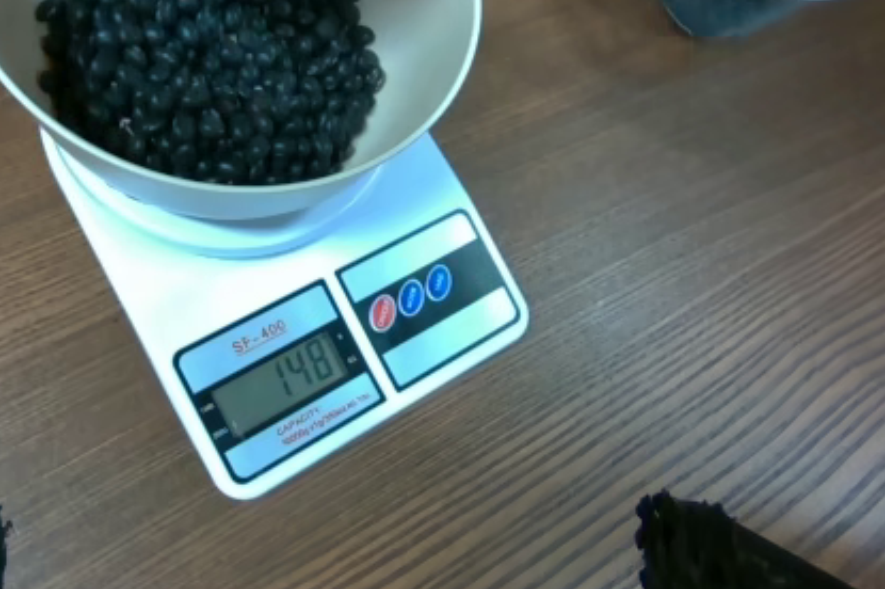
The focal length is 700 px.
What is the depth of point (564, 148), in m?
0.35
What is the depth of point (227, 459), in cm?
25.5
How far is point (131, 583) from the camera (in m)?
0.25
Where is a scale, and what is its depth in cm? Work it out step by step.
Pixel: (312, 314)
Edge pixels: (133, 324), (442, 157)
Span in the image = √((442 − 133)² + (324 − 157)²) = 351 px
Actual span ≈ 14.9 cm
Depth = focal length × actual span ÷ span in the image = 700 × 14.9 ÷ 351 = 29.7 cm
